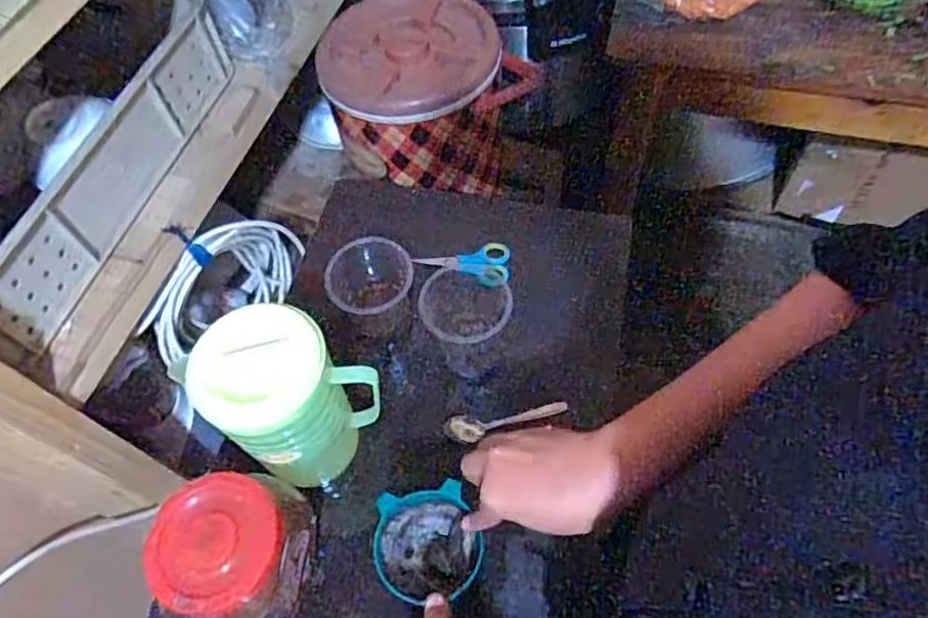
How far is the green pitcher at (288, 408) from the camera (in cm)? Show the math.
Opposite edges: (199, 337), (353, 461)
True span ~ 18.4 cm
Span in the image = sqrt((353 - 199)**2 + (461 - 337)**2) = 198 px
Focal length ~ 650 px
Depth = focal length * true span / span in the image = 650 * 18.4 / 198 = 60.4 cm
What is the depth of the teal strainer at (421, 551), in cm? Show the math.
Opposite edges: (452, 479), (452, 601)
True span ~ 9.9 cm
Span in the image = 601 - 479 = 122 px
Depth = focal length * true span / span in the image = 650 * 9.9 / 122 = 52.7 cm
